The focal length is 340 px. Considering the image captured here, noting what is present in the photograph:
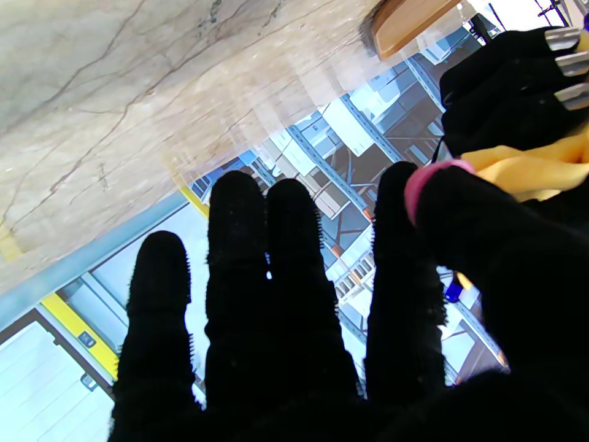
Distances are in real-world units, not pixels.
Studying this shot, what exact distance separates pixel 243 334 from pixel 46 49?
0.431ft

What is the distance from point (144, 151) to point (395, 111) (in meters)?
0.57

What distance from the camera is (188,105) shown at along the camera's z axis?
0.26m

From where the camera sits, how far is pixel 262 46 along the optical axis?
9.62 inches

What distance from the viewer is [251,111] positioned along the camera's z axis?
1.214 feet

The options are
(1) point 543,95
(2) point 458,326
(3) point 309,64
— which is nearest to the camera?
(1) point 543,95

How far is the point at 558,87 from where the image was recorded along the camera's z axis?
0.13m

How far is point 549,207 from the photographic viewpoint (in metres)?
0.12

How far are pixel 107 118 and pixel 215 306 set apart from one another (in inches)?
6.10

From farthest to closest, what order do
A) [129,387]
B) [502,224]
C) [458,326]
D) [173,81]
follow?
[458,326] → [173,81] → [129,387] → [502,224]

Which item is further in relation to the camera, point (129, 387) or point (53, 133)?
point (53, 133)

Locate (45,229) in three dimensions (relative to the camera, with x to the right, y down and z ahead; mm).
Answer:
(-217, 8, 299)

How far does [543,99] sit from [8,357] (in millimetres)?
529

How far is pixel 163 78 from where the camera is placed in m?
0.20

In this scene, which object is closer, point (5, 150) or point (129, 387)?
point (129, 387)

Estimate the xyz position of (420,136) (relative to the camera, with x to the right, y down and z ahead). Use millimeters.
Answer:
(276, -184, 720)

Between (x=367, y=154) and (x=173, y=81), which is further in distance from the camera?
(x=367, y=154)

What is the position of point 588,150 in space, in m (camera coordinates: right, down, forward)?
(0.099, -0.024, 0.108)

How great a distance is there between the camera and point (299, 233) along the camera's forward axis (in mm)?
115

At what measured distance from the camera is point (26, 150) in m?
0.18

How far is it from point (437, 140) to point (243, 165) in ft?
1.49

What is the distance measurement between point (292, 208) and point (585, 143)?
102 mm

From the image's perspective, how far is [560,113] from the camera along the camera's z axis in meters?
0.12
